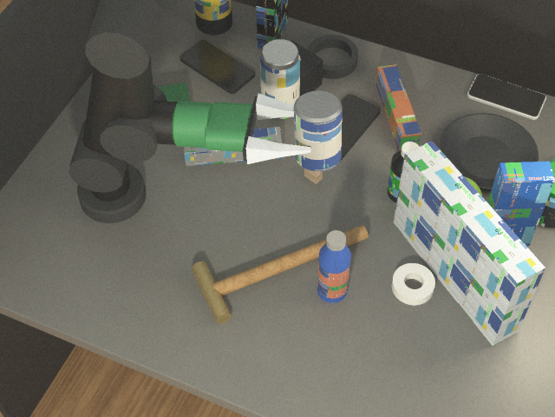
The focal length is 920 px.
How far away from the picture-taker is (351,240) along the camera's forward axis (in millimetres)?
1561

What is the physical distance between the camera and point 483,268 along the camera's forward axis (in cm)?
137.8

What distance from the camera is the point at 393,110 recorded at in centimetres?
170.0

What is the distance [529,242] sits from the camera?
5.142 feet

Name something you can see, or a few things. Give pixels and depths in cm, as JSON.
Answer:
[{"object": "box", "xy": [521, 195], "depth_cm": 145.7}]

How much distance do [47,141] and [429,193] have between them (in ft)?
2.42

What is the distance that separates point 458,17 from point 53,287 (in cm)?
115.7

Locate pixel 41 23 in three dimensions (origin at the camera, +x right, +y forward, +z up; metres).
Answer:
(-0.412, 1.598, 0.321)

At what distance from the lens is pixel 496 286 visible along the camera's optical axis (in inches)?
53.78

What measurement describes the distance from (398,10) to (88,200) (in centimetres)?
98.0

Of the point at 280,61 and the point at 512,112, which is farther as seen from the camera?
the point at 512,112

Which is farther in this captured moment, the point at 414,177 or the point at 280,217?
the point at 280,217

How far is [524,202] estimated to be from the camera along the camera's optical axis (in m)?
1.47

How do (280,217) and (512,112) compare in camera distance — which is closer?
(280,217)

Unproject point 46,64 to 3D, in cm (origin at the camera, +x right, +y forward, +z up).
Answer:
(-41.8, 165.8, 26.0)

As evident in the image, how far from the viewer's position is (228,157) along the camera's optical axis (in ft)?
5.50

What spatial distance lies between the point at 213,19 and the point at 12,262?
643 mm

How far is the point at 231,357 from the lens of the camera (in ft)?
4.77
